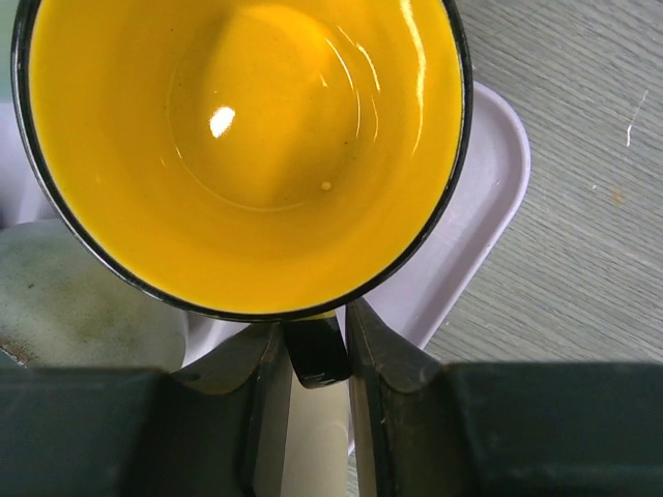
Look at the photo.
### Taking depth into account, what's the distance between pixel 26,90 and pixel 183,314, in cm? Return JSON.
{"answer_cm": 11.7}

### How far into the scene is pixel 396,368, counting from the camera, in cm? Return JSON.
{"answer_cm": 7.8}

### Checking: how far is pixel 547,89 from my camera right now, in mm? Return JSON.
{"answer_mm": 154}

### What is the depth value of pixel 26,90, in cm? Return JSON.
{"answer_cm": 7.6}

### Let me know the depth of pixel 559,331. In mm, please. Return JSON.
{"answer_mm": 187}

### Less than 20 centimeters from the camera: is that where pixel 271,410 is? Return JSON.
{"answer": true}

